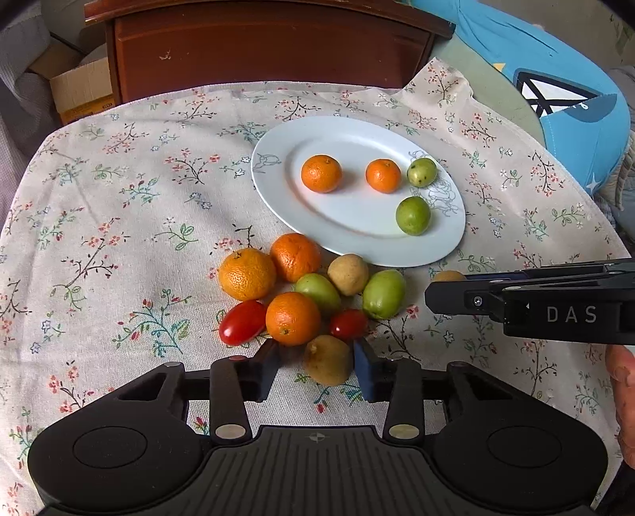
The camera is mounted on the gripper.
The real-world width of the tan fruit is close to twenty-four millimetres.
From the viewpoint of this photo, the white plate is two hundred five millimetres away.
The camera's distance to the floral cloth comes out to one hundred eighty-six millimetres.
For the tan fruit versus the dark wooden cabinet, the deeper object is the dark wooden cabinet.
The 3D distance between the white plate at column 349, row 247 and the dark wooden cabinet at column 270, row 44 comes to two hundred eighty-seven millimetres.
